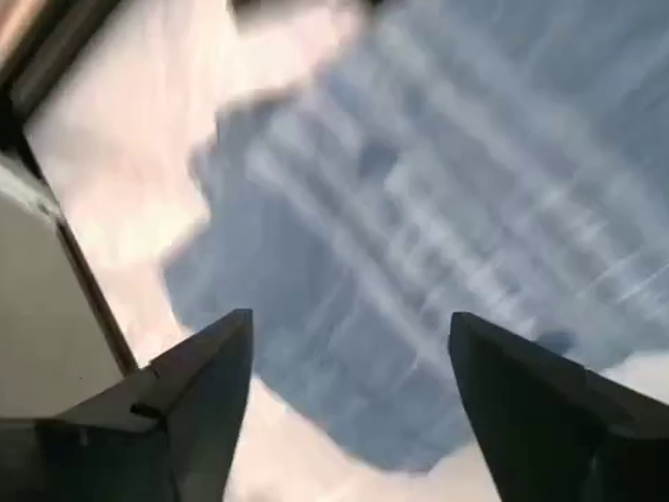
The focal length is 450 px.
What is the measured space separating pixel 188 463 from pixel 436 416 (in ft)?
0.71

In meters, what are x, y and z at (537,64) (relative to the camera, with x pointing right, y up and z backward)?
(0.115, 0.106, -0.265)

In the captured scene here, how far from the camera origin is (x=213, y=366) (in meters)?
0.07

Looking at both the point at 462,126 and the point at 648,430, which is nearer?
the point at 648,430

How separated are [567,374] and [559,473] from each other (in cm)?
1.5

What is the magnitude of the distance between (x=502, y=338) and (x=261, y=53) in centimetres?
32.0

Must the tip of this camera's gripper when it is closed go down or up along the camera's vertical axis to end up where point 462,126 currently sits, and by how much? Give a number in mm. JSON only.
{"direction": "up", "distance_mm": 94}

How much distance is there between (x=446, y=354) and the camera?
0.854 feet

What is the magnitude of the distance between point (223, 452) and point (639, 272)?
0.746 feet

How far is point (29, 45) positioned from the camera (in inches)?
16.09

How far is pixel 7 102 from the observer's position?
0.42 metres

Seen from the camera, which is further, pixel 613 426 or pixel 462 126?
pixel 462 126

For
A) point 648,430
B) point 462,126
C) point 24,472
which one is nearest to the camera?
point 24,472

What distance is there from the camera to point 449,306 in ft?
0.86

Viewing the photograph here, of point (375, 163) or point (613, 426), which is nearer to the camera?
point (613, 426)

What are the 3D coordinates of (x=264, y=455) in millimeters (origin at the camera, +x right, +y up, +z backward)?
(-47, -135, -295)

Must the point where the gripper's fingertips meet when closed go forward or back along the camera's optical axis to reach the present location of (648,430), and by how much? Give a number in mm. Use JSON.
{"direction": "back", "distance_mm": 50}

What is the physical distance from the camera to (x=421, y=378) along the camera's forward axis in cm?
26.3

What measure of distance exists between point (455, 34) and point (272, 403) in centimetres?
26.1

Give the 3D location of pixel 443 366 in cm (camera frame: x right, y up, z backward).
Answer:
(6.2, -6.5, -26.0)

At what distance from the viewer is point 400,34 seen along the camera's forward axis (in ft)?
0.95

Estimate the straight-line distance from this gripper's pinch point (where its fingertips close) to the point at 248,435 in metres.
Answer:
0.23

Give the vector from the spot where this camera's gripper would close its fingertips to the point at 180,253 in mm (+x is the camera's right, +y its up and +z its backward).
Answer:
(-125, 17, -238)

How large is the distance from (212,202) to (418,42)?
0.598 feet

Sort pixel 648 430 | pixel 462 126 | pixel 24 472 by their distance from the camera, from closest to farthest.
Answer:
pixel 24 472, pixel 648 430, pixel 462 126

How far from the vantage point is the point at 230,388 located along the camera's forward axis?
84mm

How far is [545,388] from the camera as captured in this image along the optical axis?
0.235 feet
